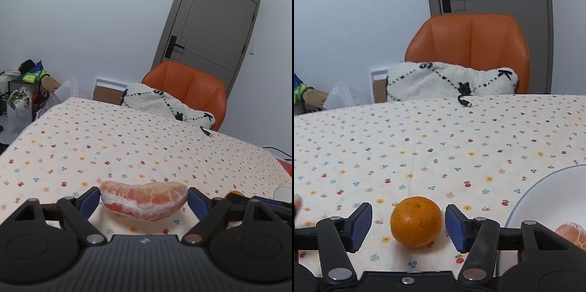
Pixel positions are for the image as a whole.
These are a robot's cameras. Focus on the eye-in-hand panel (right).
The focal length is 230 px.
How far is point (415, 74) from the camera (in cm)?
75.6
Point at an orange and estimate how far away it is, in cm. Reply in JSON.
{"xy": [416, 222], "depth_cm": 16.5}
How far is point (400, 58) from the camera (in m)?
1.541
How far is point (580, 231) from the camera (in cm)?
12.8
